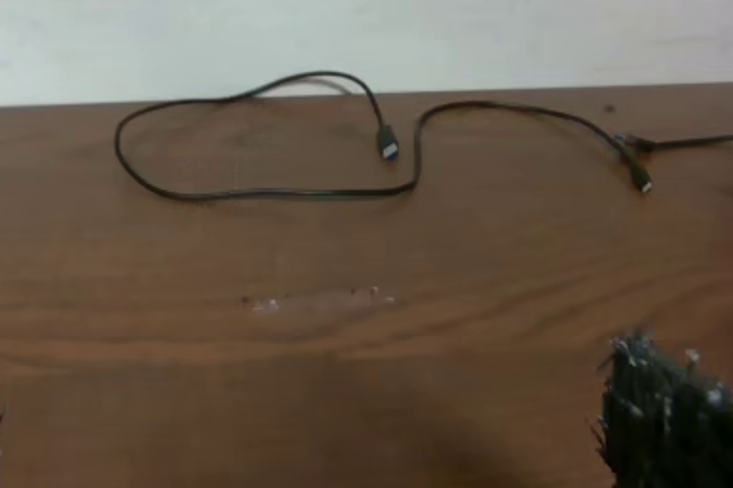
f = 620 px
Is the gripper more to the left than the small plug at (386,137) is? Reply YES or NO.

YES

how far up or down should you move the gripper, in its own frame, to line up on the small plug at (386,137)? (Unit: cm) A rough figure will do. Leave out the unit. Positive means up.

-11

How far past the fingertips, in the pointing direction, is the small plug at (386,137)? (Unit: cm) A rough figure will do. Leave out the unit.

42

